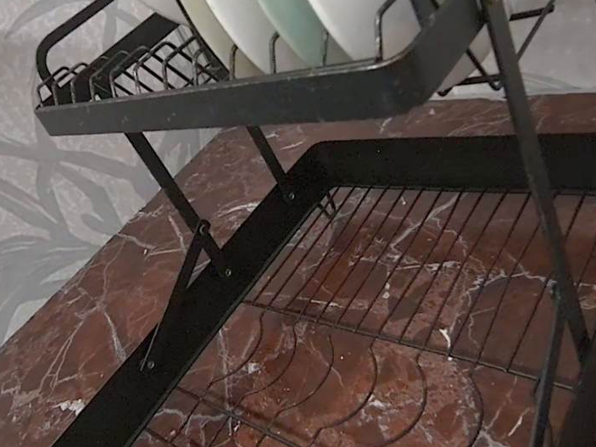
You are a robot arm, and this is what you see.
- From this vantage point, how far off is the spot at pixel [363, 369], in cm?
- I'd say 42.3 cm.
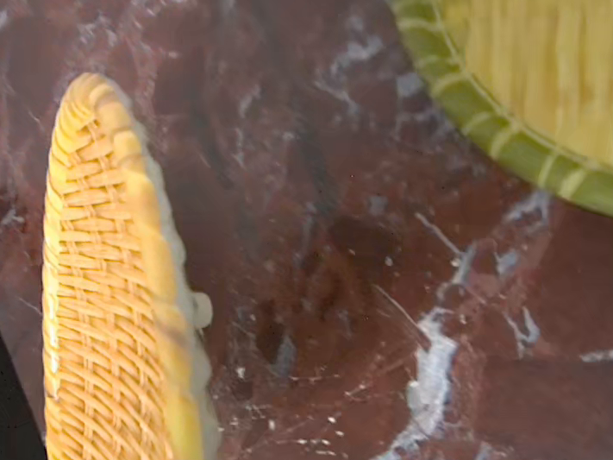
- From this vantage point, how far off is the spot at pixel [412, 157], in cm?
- I'd say 21.5 cm.
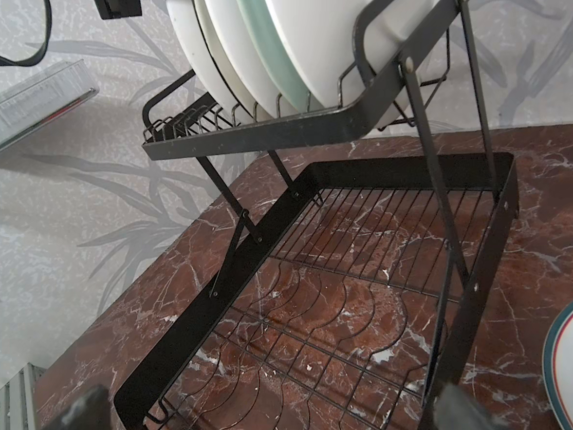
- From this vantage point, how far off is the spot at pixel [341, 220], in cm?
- I'd say 50.9 cm.
